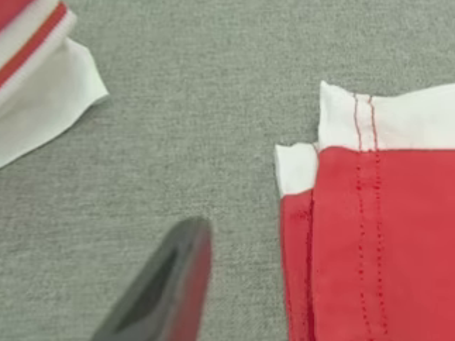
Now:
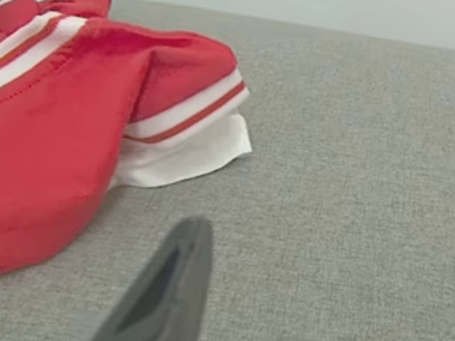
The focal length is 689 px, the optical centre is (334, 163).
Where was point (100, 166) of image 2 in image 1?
out of view
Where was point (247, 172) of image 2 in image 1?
[110, 124]
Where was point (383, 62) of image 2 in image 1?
out of view
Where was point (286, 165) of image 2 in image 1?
[162, 101]
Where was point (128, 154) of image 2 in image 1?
out of view
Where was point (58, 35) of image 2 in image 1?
out of view
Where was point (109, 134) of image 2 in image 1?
out of view
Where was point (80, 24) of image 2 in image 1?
out of view
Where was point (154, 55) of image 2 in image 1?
out of view
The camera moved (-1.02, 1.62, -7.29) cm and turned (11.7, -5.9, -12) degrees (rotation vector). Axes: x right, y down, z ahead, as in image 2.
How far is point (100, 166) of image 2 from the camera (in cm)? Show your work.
Same point in image 1: out of view, so can't triangulate
Depth ≈ 24.2 cm
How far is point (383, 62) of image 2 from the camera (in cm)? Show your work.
Same point in image 1: out of view, so can't triangulate
Depth ≈ 41.1 cm
